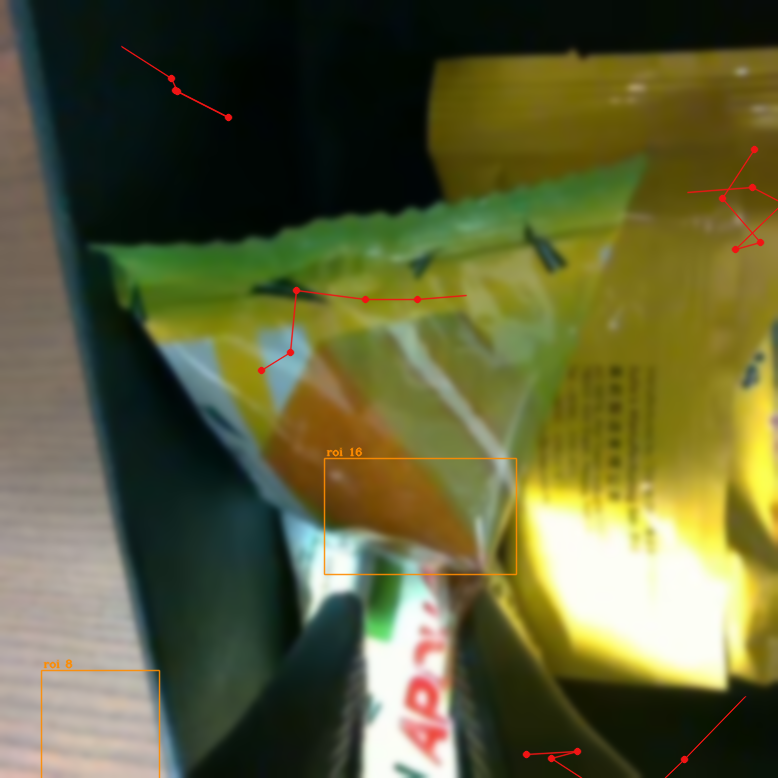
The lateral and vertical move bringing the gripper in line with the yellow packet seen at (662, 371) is 0.039 metres right and 0.030 metres up.
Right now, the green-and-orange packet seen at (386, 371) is 0.042 metres from the gripper tips.
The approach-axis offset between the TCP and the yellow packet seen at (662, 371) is 0.023 metres.
